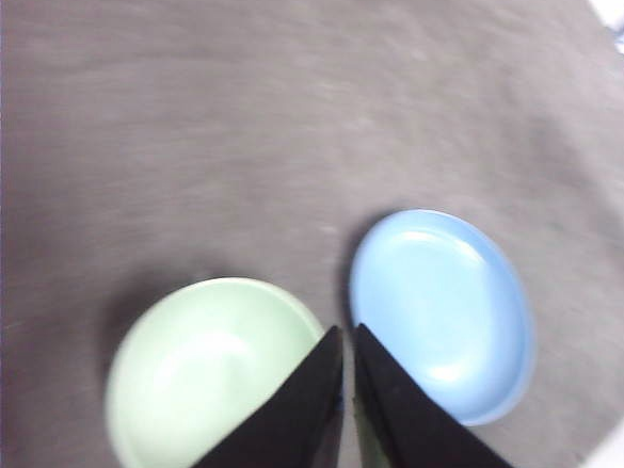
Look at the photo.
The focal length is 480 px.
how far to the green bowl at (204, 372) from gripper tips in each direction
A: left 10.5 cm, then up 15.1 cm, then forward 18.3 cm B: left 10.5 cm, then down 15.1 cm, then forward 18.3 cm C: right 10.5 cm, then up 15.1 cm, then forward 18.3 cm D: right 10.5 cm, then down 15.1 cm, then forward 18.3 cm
B
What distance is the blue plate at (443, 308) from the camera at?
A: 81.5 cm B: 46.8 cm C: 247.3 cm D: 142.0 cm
B
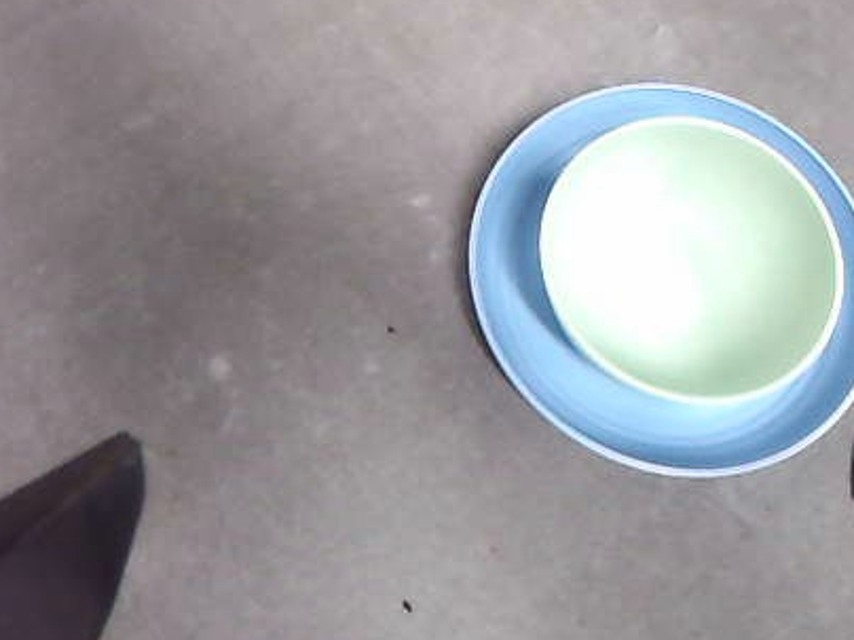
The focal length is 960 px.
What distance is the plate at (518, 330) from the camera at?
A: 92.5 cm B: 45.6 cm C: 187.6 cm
B
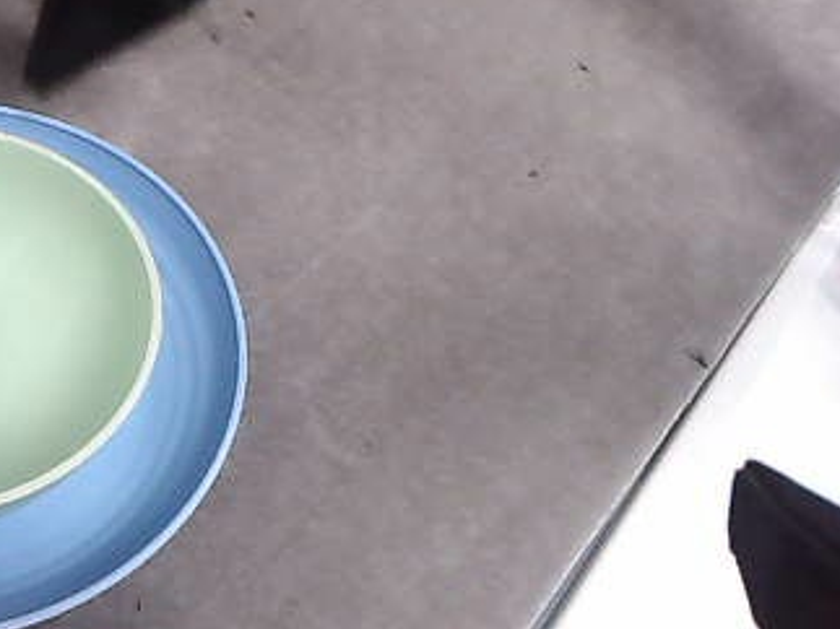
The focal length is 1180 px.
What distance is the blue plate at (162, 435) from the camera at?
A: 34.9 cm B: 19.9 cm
A
